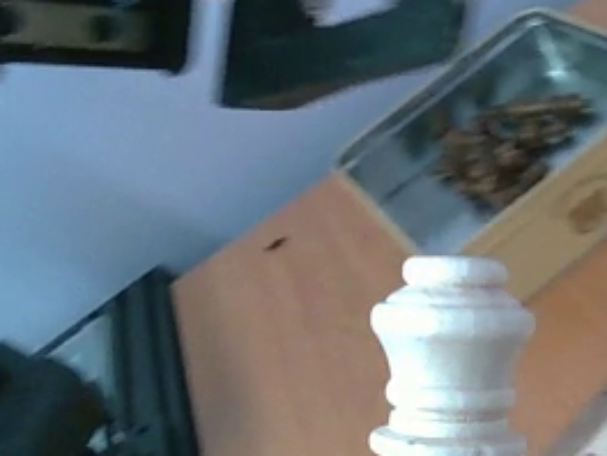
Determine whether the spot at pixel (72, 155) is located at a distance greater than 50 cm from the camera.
yep
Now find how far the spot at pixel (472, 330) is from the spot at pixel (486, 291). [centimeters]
0.5 cm
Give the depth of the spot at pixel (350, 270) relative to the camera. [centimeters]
62.6 cm
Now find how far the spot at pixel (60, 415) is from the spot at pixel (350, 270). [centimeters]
22.5 cm
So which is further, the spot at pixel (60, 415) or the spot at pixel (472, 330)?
the spot at pixel (60, 415)
